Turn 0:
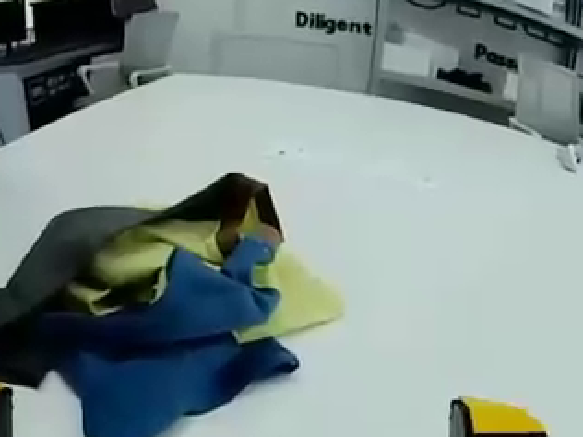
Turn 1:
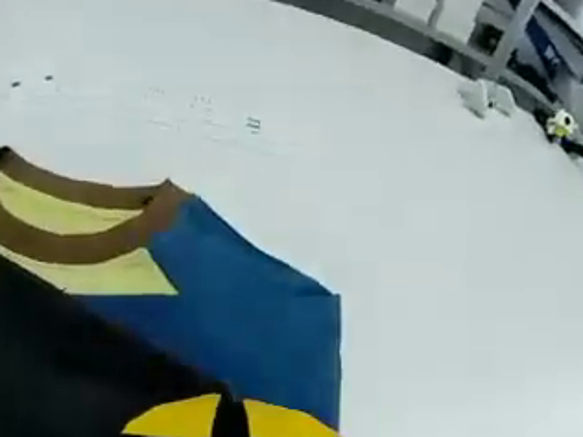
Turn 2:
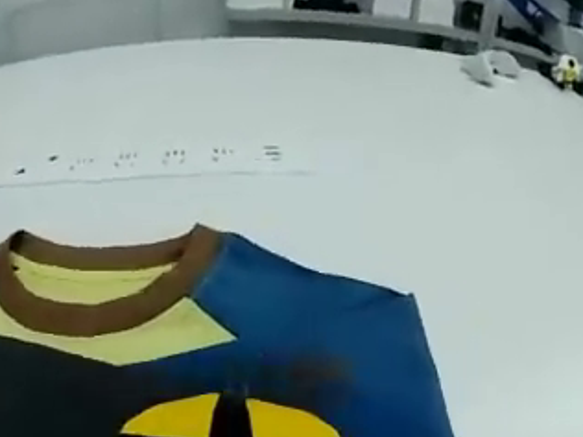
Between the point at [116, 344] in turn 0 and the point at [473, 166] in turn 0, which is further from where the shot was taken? The point at [473, 166] in turn 0 is more distant.
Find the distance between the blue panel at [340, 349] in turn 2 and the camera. Roughly 17.1 cm.
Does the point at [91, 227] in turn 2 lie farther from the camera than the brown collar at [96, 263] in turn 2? yes
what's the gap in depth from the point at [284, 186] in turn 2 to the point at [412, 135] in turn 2 The gap is 10.1 cm.
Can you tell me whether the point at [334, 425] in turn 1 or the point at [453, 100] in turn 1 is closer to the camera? The point at [334, 425] in turn 1 is closest.
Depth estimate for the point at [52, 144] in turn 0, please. Looks like 56.2 cm.
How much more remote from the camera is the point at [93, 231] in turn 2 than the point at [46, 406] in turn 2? That's about 10.4 cm.
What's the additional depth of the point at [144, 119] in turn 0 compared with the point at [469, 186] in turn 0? It's 12.3 cm deeper.
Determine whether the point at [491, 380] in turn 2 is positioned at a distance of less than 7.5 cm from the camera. no
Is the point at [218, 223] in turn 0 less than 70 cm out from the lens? yes
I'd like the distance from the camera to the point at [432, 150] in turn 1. Approximately 45.2 cm.
